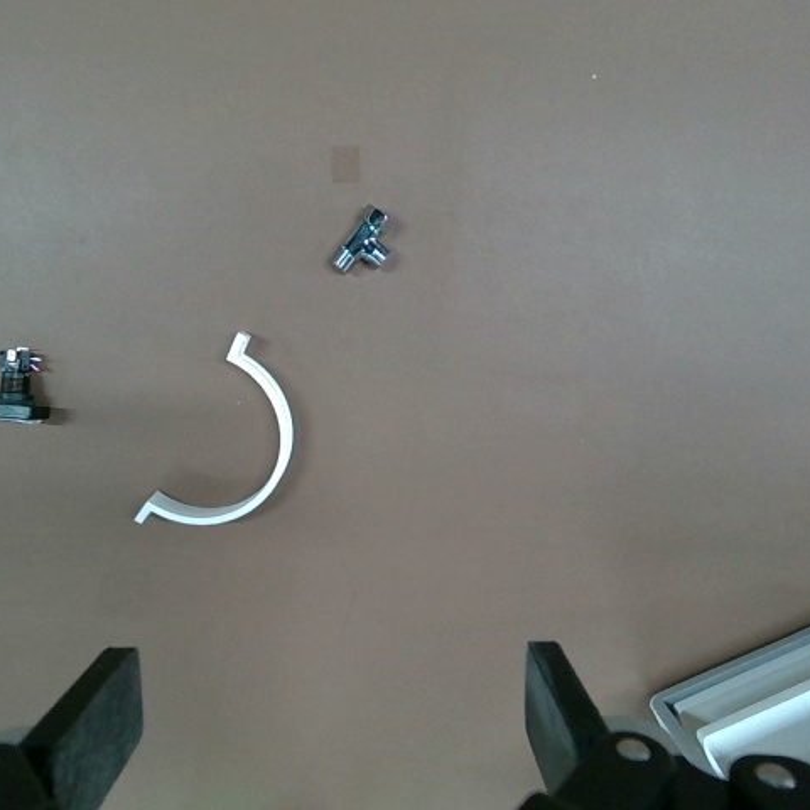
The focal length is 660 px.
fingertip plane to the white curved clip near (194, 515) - 41.6 centimetres
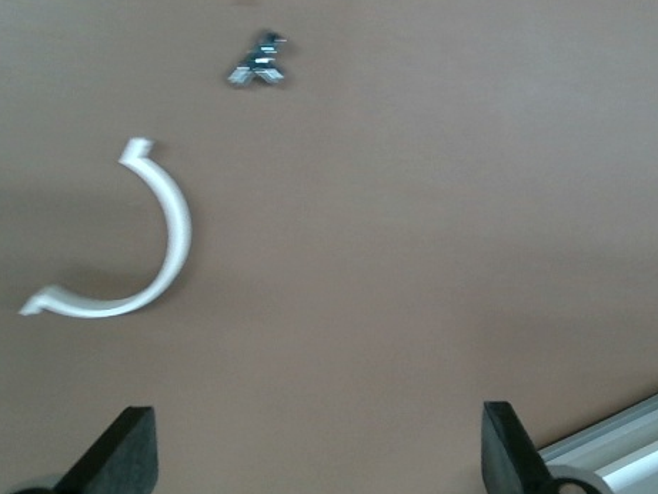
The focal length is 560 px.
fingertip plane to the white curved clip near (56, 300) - 34.5 centimetres
